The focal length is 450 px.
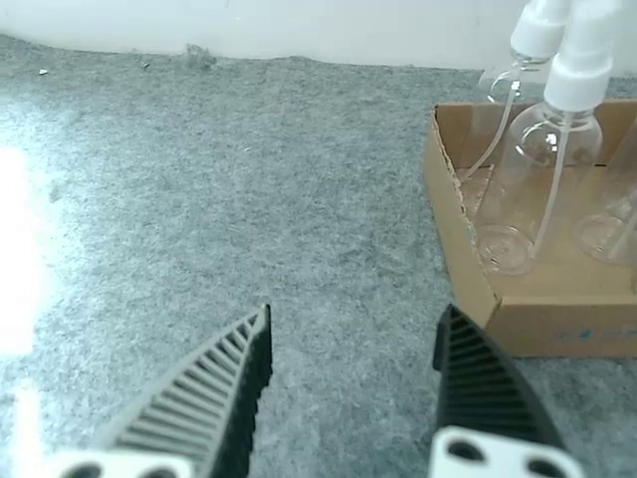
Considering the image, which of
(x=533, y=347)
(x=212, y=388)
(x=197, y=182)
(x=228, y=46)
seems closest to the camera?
(x=212, y=388)

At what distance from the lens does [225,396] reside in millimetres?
91

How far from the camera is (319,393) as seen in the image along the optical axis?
0.239m

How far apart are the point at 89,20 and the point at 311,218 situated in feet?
1.212

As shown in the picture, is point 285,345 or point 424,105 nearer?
point 285,345

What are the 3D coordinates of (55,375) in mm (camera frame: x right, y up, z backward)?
(-148, -75, -254)

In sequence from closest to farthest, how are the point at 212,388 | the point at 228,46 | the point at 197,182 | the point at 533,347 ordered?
the point at 212,388 → the point at 533,347 → the point at 197,182 → the point at 228,46

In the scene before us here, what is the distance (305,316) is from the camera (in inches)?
10.56

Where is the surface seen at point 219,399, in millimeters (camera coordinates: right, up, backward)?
(-20, -31, -90)

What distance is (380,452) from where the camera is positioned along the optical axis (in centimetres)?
22.2

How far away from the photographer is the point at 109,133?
1.271 ft

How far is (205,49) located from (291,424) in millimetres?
414

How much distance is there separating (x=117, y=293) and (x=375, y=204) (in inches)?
7.25

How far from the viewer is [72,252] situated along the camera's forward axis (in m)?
0.307

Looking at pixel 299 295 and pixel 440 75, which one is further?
pixel 440 75

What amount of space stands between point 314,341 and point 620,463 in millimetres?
164

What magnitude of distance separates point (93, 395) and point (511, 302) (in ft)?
0.730

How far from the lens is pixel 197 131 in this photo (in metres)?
0.387

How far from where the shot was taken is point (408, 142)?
376mm

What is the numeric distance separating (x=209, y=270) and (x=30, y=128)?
9.64 inches

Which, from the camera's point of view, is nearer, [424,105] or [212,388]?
[212,388]

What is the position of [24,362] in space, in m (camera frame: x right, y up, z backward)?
(-0.170, -0.069, -0.260)

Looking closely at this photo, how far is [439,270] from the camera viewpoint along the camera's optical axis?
0.968 ft
